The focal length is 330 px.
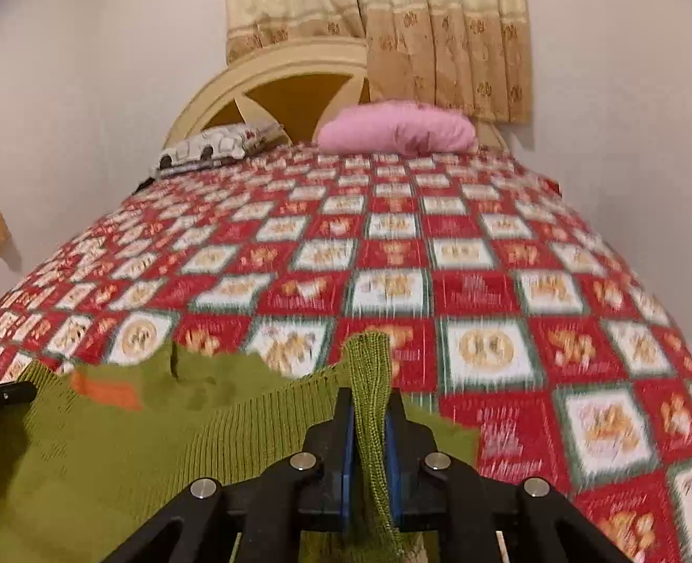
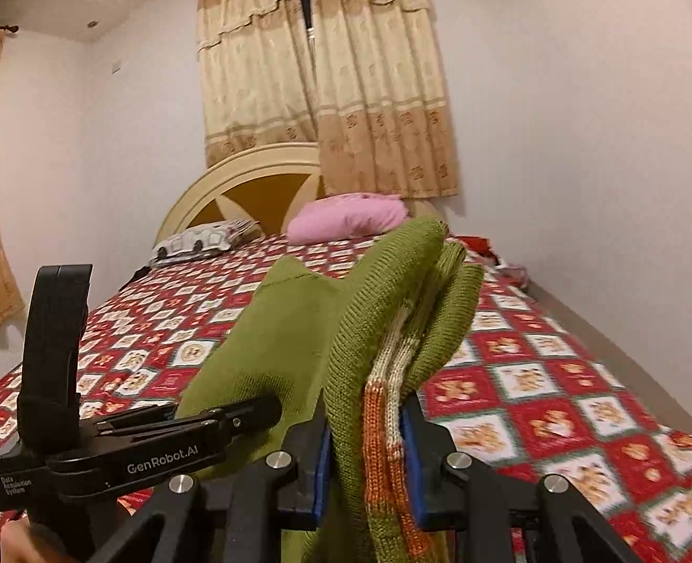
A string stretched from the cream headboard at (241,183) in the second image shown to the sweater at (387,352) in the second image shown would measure 196cm.
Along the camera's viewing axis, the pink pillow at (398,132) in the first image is 97cm out.
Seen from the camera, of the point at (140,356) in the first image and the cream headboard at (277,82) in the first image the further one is the cream headboard at (277,82) in the first image.
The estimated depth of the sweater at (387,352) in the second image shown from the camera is 10cm.
